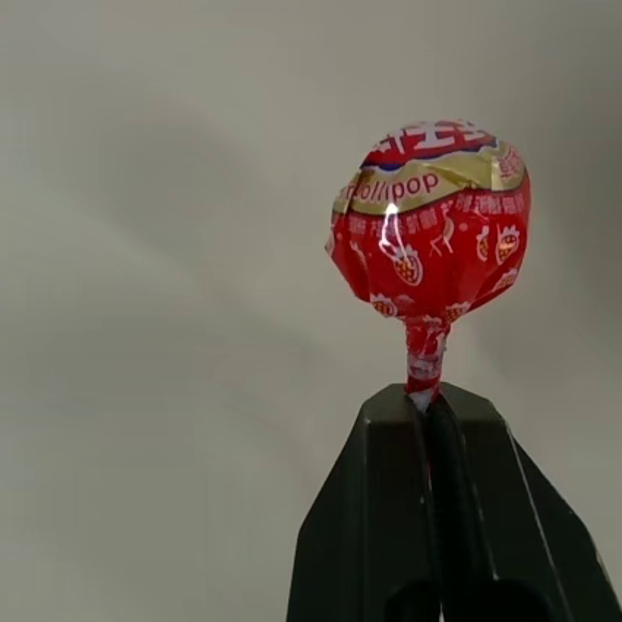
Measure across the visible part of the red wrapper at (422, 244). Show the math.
Real size ≈ 2.8 cm
Endpoints: (342, 187), (495, 296)
Size in pixels = √((495 - 342)² + (296 - 187)²) = 188 px
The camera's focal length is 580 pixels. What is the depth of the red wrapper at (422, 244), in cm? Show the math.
Depth = focal length × real size / size in pixels = 580 × 2.8 / 188 = 8.6 cm
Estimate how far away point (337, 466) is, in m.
0.07
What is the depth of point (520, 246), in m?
0.08
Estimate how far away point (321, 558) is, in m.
0.06
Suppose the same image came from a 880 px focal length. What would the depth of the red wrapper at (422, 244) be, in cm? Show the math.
Depth = focal length × real size / size in pixels = 880 × 2.8 / 188 = 13.1 cm
